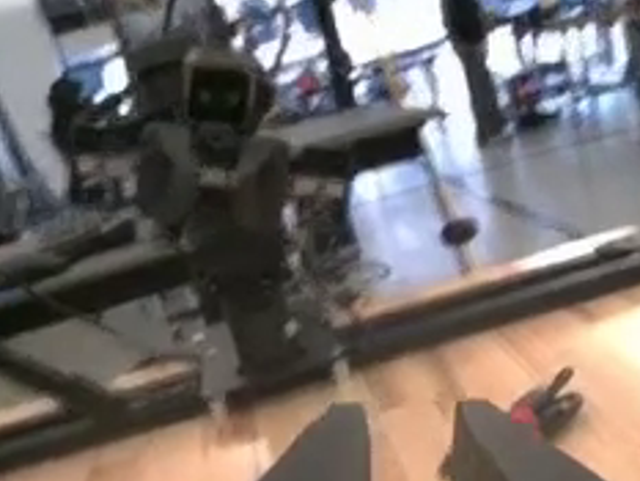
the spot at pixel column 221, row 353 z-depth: 0.79 metres.
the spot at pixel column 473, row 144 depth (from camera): 5.42 metres.
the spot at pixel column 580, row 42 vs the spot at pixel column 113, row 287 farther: The spot at pixel column 580, row 42.
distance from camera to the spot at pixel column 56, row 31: 5.13 metres.
